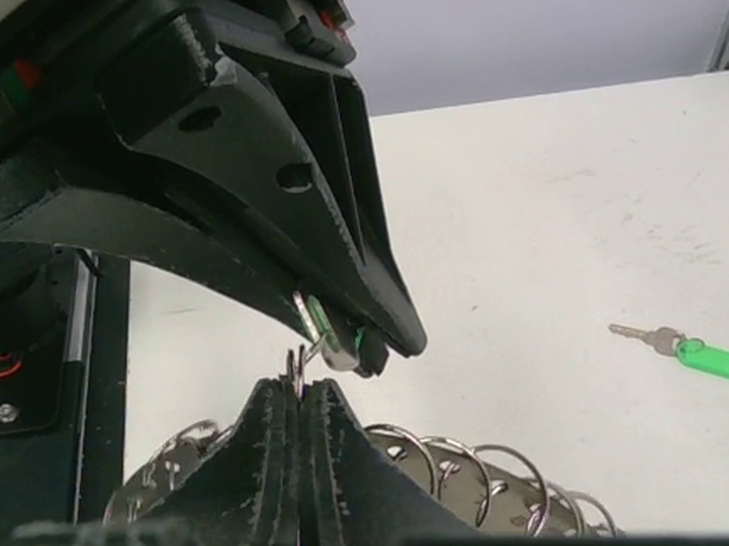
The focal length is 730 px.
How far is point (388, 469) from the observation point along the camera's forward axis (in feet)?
0.310

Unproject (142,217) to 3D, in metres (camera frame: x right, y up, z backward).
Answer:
(-0.044, 0.011, -0.141)

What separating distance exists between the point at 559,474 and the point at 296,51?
0.384 metres

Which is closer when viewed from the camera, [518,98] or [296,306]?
[296,306]

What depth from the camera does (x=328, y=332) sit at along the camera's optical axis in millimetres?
180

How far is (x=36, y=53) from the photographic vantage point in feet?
0.389

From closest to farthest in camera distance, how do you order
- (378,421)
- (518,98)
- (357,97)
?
1. (357,97)
2. (378,421)
3. (518,98)

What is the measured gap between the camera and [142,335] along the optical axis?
1.839 feet

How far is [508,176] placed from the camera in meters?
0.704

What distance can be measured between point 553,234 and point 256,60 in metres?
0.535

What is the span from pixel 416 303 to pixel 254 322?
129 millimetres

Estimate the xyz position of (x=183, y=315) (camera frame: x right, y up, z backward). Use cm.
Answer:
(-14.6, -3.4, -57.5)

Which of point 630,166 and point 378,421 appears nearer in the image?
point 378,421

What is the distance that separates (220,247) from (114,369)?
0.419m

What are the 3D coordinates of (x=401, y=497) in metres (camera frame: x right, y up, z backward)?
(0.004, -0.026, -0.085)

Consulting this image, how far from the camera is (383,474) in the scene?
3.64 inches

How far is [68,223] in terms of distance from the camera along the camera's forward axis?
133 mm

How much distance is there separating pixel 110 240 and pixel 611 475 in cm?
41.2

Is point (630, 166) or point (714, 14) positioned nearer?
point (630, 166)

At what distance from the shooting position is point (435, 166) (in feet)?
2.354

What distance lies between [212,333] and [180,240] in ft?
1.374

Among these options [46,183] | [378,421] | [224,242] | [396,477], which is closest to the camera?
[396,477]

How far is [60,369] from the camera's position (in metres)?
0.527
